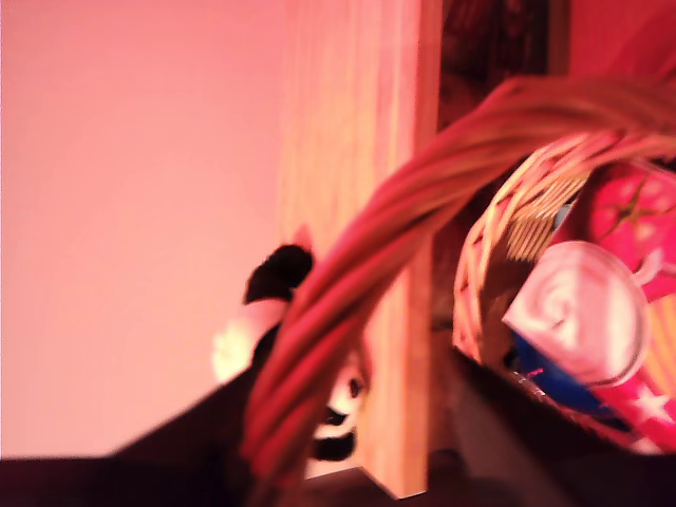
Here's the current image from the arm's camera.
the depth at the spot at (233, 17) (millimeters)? 625 mm from the camera.
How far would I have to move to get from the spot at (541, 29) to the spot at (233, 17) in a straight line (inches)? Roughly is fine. Roughly 17 in in a straight line.
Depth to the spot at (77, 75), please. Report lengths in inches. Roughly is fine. Around 21 in.
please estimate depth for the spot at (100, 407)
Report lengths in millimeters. It's 492 mm away.
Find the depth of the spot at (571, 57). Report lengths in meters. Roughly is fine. The spot at (571, 57) sits about 0.34 m away.
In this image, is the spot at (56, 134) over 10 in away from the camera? yes
